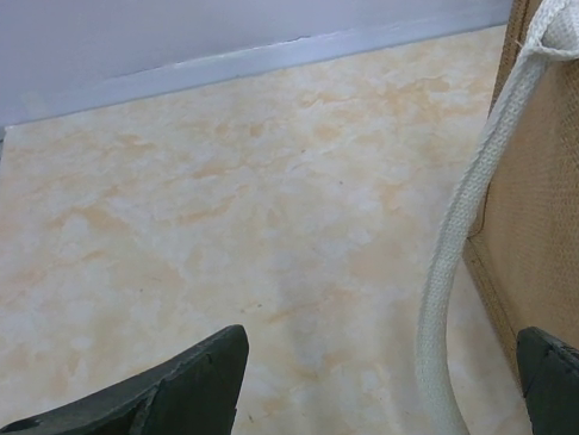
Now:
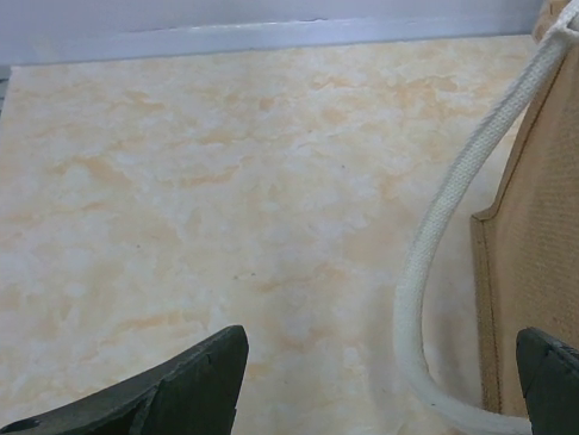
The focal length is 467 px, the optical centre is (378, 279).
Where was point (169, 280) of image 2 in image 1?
[175, 321]
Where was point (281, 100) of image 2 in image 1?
[272, 124]
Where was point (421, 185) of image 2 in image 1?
[423, 191]
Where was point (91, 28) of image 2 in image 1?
[78, 78]
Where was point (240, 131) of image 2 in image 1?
[233, 160]
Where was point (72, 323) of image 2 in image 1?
[81, 377]
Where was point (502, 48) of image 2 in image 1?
[491, 40]
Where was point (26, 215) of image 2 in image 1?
[29, 272]
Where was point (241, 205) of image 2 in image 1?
[240, 235]
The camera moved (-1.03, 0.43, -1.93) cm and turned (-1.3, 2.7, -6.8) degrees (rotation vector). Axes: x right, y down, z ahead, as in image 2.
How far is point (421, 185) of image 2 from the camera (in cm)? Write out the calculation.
In image 1: (423, 191)
Lens distortion: small
With the camera's turn undone = (423, 191) rotated by (1.3, -2.7, 6.8) degrees = (412, 185)
Parallax in x = 412 - 421 = -9 px, too small to triangulate
Depth by eye ≈ 45.5 cm
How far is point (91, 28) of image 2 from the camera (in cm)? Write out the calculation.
In image 1: (78, 78)
Lens distortion: small
With the camera's turn undone = (78, 78) rotated by (1.3, -2.7, 6.8) degrees = (70, 22)
Parallax in x = 70 - 91 = -21 px
Pixels from centre = 70 - 378 = -308 px
Depth = (focal length · move right - pixels from centre · move ahead) / parallax = (467 · (-1.03) - (-308) · (-1.93)) / (-21) = (-481.01 - 594.44) / (-21) = -1075.45 / (-21) = 51.2 cm
